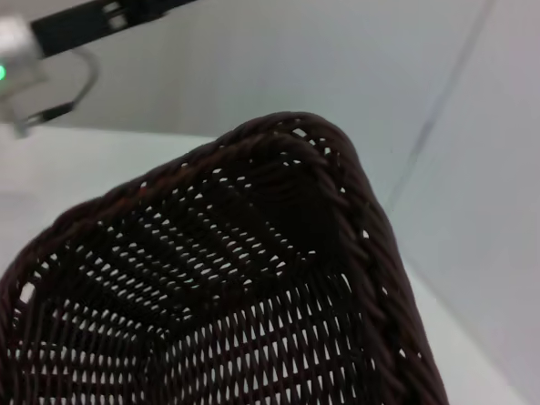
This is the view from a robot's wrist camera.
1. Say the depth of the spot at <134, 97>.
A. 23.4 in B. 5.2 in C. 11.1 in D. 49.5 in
A.
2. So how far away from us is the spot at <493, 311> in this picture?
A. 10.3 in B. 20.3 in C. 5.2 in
B.
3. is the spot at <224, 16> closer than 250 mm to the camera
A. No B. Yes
A.
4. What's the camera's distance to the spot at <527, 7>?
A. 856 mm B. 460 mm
B.
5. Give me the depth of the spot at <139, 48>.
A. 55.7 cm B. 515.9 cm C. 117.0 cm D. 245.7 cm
A.
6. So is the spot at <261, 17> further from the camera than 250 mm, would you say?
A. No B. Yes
B.
